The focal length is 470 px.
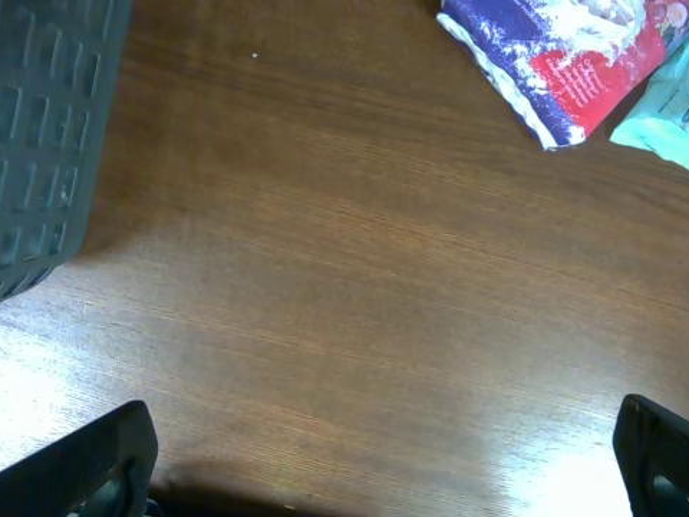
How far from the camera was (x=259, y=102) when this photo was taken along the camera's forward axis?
350mm

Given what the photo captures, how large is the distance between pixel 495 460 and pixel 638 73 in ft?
0.994

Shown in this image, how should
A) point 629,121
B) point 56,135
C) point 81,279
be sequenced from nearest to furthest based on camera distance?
point 56,135 < point 629,121 < point 81,279

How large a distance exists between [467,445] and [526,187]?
211 mm

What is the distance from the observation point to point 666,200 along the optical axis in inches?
13.28

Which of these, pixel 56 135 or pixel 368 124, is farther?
pixel 368 124

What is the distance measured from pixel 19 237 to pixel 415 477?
1.057 ft

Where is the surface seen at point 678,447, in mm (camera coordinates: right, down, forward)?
(55, 31, 71)

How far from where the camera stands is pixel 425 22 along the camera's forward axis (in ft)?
1.102

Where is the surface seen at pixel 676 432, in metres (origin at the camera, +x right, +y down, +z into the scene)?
(0.056, 0.030, 0.073)

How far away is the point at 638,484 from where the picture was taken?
82mm

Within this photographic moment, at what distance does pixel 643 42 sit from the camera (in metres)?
0.272

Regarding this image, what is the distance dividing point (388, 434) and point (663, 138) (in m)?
0.303

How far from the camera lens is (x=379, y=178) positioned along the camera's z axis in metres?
0.350

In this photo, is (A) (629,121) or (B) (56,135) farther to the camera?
(A) (629,121)

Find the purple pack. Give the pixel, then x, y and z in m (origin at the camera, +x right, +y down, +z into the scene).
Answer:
(576,58), at (0.142, -0.123, 0.272)

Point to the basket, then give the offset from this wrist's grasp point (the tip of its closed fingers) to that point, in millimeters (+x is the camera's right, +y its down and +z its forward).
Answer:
[0,129], offset (-178, -98, 152)

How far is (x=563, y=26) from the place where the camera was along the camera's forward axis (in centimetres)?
27.1

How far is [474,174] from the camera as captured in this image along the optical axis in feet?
1.133
